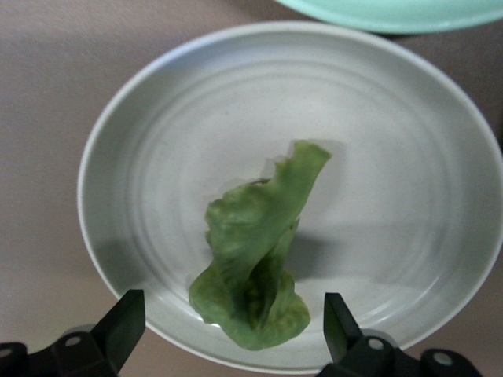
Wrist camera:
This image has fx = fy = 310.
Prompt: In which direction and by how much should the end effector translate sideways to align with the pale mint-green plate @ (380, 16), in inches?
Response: right by 2.0 in

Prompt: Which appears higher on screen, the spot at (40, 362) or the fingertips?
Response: the fingertips

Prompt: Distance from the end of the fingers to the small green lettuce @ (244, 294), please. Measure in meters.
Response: approx. 0.019 m

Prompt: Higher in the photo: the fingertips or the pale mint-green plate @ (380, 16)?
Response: the pale mint-green plate @ (380, 16)

